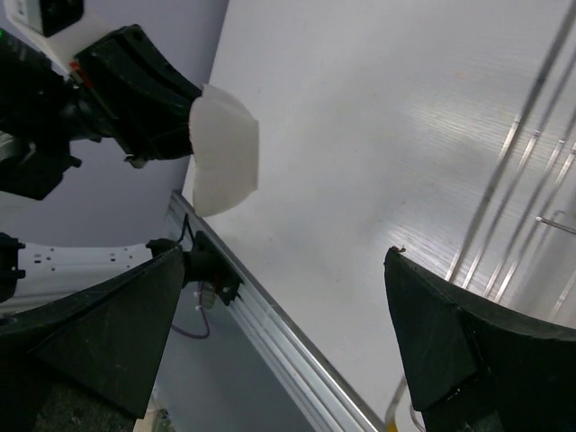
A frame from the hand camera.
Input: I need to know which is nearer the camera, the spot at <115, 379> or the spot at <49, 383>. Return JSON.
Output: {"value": "spot at <49, 383>"}
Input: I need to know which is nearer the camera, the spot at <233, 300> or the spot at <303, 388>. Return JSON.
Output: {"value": "spot at <303, 388>"}
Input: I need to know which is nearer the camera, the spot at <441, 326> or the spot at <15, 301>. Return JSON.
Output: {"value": "spot at <441, 326>"}
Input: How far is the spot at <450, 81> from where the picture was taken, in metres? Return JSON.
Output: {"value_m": 0.381}
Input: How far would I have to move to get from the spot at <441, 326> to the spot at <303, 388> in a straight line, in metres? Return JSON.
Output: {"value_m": 0.503}
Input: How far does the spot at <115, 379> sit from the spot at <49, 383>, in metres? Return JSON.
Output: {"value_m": 0.028}
